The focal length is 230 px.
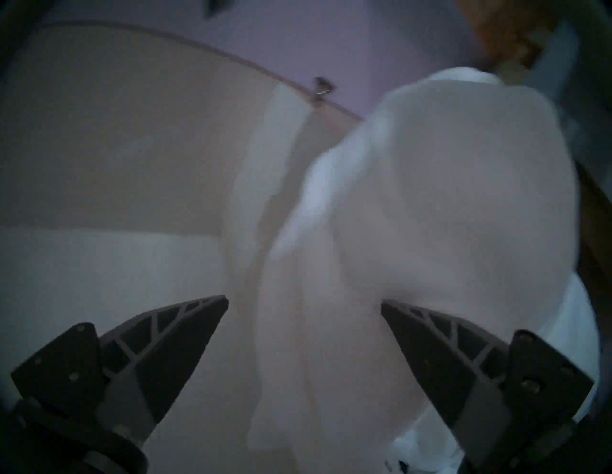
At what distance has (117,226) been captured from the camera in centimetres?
59.4

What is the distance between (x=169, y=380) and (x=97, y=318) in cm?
55.5

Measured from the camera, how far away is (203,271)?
2.120 feet

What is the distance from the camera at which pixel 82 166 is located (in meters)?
0.449

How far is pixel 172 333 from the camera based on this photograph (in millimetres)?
73

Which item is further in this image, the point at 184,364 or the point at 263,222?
the point at 263,222

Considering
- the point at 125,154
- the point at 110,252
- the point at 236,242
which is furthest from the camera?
the point at 236,242

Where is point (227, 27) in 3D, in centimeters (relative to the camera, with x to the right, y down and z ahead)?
(-15.3, -41.4, 39.1)

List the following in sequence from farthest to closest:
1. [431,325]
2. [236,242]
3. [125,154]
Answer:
[236,242]
[125,154]
[431,325]

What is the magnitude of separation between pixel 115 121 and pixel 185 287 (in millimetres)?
423

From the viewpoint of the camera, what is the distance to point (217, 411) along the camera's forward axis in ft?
1.406

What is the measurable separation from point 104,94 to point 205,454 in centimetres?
73.2

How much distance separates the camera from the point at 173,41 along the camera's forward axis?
1.204 ft

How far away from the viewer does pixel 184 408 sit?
40.3cm

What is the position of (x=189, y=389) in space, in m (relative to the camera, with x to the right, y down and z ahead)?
(-0.237, 0.318, 0.433)

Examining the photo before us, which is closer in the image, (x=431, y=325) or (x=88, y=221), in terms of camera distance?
(x=431, y=325)

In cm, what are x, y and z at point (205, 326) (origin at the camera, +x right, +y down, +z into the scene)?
(-4.2, 3.9, 9.6)

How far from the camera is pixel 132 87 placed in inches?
15.35

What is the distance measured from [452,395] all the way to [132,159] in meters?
0.669

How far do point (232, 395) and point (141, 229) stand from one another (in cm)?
50.9

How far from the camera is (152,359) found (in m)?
0.061

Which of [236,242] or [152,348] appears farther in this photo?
[236,242]

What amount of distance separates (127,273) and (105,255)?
80 millimetres
